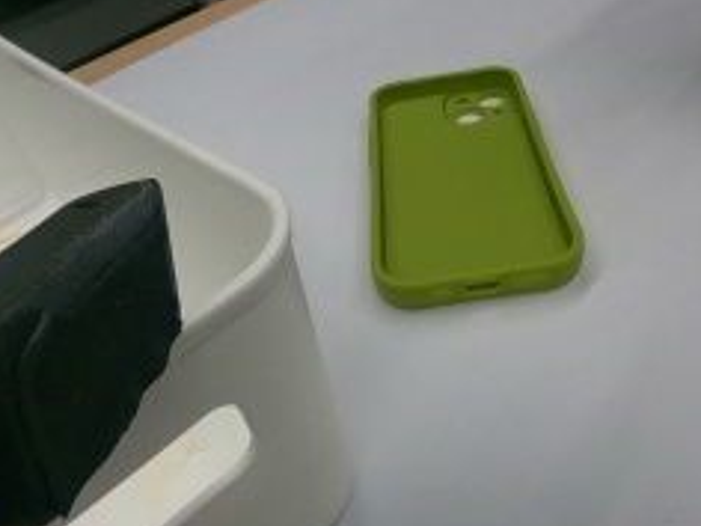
Q: Let me know the depth of pixel [651, 372].
A: From the look of it, pixel [651, 372] is 0.186 m from the camera.
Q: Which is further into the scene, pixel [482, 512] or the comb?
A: I can't spot any comb.
Q: Locate the bin and estimate the distance from the camera (m).
A: [289, 372], 0.130 m
Q: Point to the phone case.
A: [470, 185]
